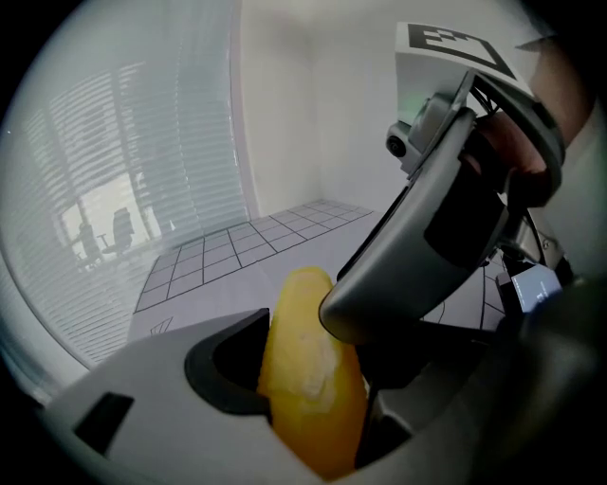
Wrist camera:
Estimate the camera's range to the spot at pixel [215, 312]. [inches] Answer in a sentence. The spot at pixel [215, 312] is at a depth of 5.9 in.
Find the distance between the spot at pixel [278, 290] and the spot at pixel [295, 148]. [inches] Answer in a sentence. The spot at pixel [295, 148] lies at a distance from the spot at pixel [278, 290] of about 17.4 in.
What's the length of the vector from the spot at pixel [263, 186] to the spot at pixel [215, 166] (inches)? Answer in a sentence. distance from the spot at pixel [263, 186] to the spot at pixel [215, 166] is roughly 5.7 in
